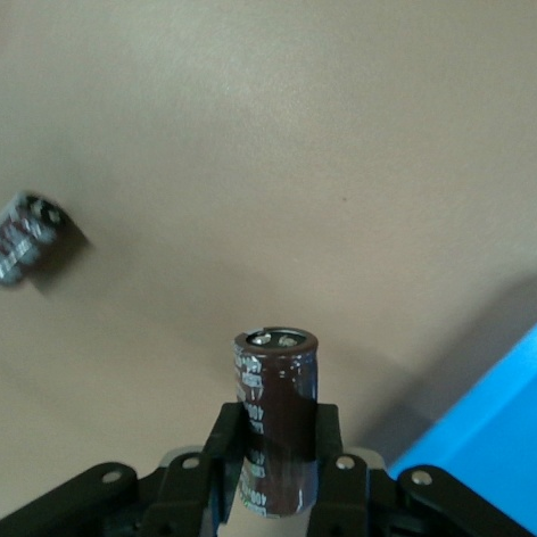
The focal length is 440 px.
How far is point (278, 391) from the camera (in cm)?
14.6
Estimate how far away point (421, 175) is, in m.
0.213
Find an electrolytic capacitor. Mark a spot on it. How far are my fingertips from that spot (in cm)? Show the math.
Where the fingertips would meet: at (278, 444), depth ~ 16.4 cm
Electrolytic capacitor: at (274, 430), depth ~ 14.9 cm
Forward = object depth - fingertip depth = 14.9 - 16.4 = -1.5 cm
Right of the fingertips ~ 0.0 cm
Down from the fingertips ~ -1.1 cm
Straight-line distance = sqrt(forward**2 + right**2 + down**2) = sqrt((-1.5)**2 + 0.0**2 + (-1.1)**2) = 1.9 cm
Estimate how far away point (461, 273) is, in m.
0.216
